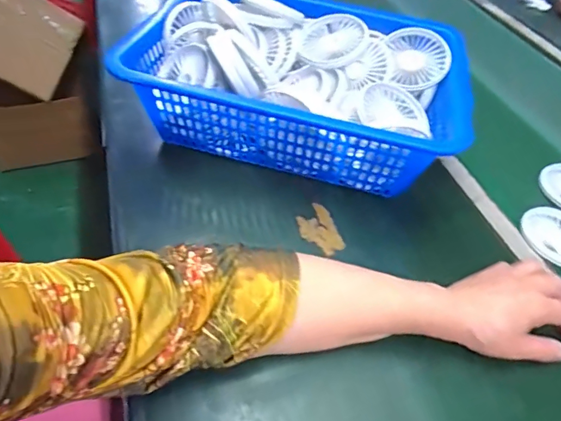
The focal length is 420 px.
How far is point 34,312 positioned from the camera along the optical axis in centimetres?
21.7

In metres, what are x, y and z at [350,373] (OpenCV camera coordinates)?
(0.058, 0.134, 0.343)

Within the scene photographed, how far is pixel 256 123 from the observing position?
44.2 centimetres

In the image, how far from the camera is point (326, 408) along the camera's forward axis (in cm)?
32.6

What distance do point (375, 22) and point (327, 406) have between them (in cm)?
51.2

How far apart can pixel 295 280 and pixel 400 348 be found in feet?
0.375

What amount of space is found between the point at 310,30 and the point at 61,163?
3.785ft

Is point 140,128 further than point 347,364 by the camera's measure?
Yes

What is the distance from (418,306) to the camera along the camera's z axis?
34.3cm

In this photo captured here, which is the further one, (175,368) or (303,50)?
(303,50)

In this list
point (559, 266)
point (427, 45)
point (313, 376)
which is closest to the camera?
point (313, 376)

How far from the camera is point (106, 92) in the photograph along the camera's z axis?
0.557 metres

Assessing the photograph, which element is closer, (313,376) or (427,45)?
(313,376)

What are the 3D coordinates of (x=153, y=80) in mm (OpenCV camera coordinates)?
(-124, -128, 414)

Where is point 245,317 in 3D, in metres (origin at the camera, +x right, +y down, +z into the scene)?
(-0.027, 0.082, 0.322)

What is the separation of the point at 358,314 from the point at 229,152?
258 millimetres

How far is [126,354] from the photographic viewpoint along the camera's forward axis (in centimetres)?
26.5

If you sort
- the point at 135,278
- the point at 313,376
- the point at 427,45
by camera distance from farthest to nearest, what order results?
the point at 427,45, the point at 313,376, the point at 135,278

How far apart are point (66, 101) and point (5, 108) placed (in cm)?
15.6

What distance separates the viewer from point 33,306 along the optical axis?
8.59 inches

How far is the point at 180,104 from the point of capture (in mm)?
448

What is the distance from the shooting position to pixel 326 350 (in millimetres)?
355

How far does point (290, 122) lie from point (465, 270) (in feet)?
0.758
